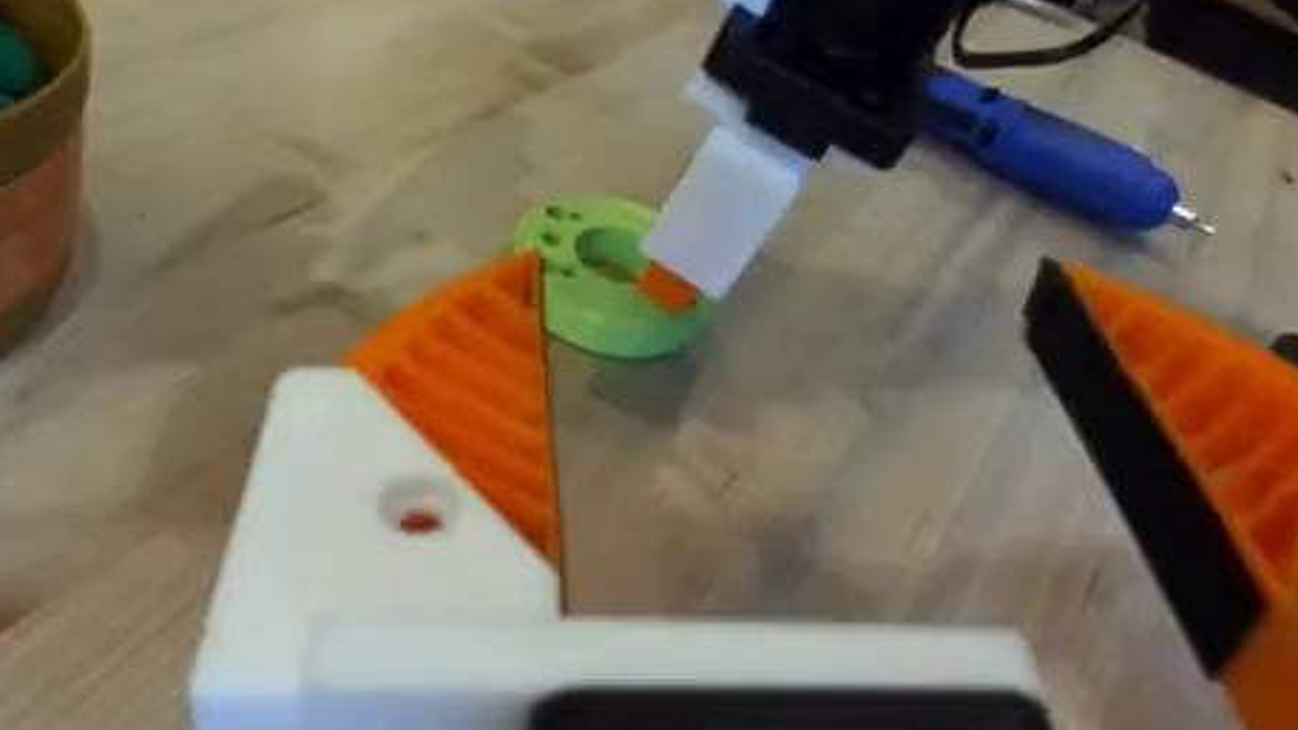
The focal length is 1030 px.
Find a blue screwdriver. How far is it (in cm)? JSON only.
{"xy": [1075, 166], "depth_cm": 59.0}
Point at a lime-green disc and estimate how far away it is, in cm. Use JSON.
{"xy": [589, 231], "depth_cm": 44.8}
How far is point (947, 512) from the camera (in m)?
0.393
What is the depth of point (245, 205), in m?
0.436
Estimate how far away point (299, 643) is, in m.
0.090
